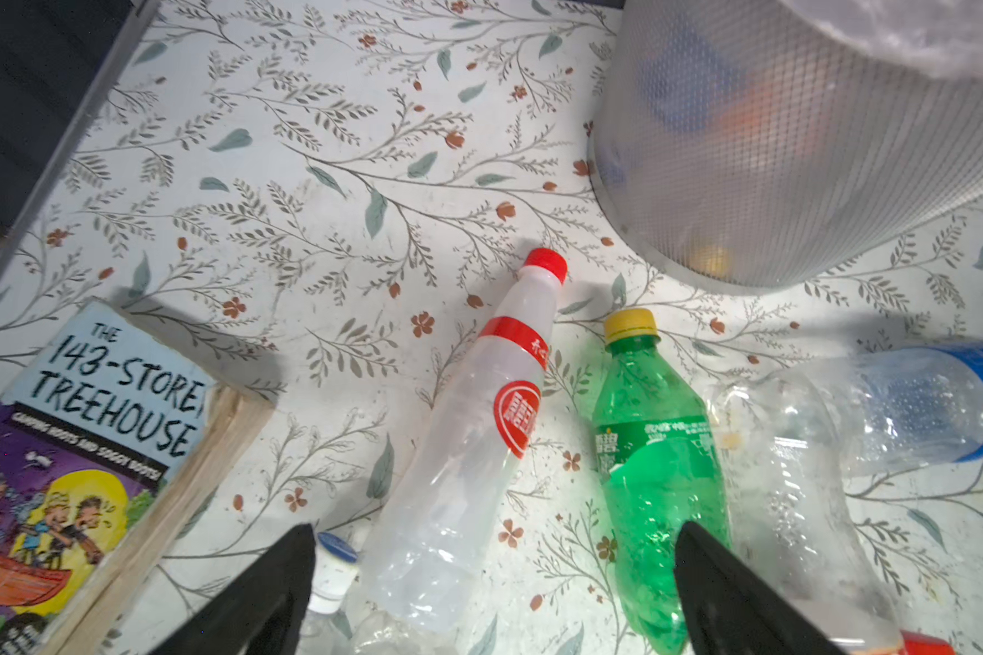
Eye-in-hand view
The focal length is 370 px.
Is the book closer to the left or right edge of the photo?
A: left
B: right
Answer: A: left
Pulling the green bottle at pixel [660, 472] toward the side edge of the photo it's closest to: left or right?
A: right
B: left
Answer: A: right
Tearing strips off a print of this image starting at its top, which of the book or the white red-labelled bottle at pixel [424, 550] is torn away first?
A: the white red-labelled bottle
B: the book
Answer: B: the book
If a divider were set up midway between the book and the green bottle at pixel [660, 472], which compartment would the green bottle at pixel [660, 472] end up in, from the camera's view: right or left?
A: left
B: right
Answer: B: right
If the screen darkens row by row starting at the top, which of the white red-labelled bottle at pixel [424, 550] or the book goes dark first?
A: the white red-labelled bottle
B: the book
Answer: B: the book
